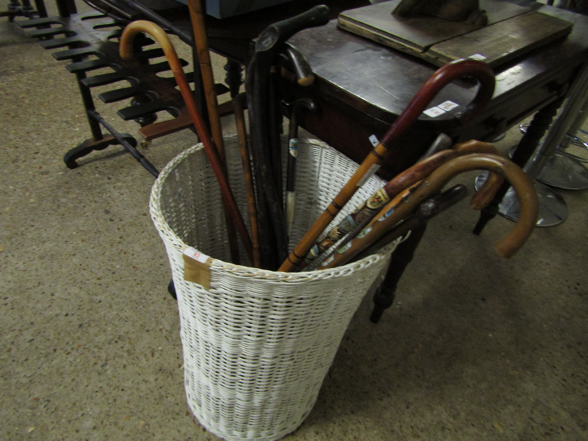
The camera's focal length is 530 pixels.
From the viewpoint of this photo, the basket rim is 31 in away.
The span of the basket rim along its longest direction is 15 in.
